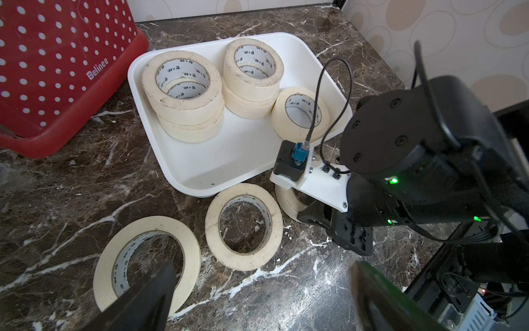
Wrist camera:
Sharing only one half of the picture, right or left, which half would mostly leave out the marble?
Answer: Right
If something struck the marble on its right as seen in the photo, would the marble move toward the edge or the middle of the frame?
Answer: The edge
